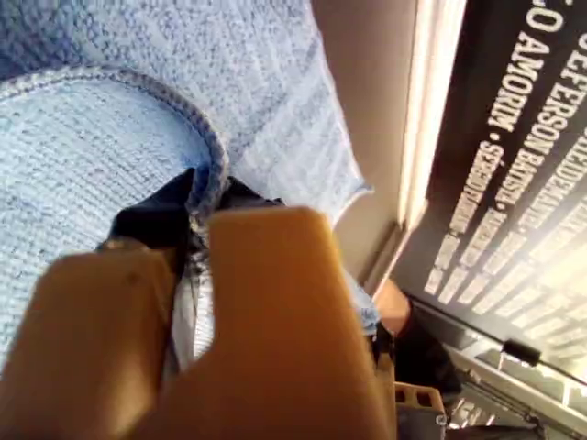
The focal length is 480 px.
Which is nearer to us in this shot, point (492, 408) or point (387, 258)? Answer: Point (387, 258)
Find the real distance, not the image one, between point (492, 408) and point (387, 258). I need it in metres. Answer: 2.01 m
